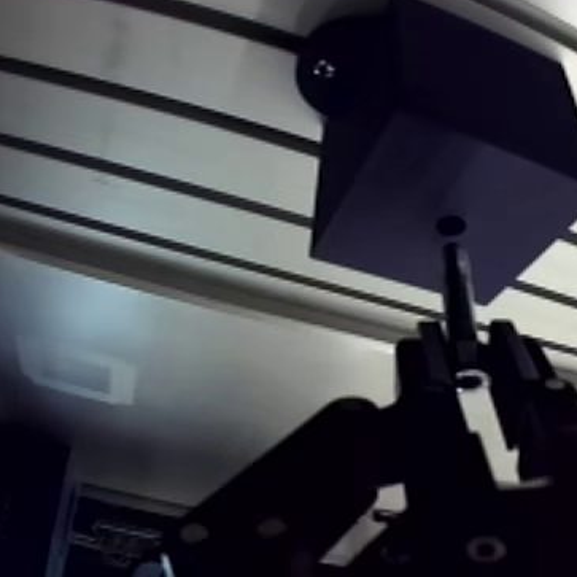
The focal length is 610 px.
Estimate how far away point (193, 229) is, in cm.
31.8
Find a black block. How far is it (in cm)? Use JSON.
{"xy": [450, 137], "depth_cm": 16.8}
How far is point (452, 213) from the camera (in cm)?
19.5
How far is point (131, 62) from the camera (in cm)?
22.8
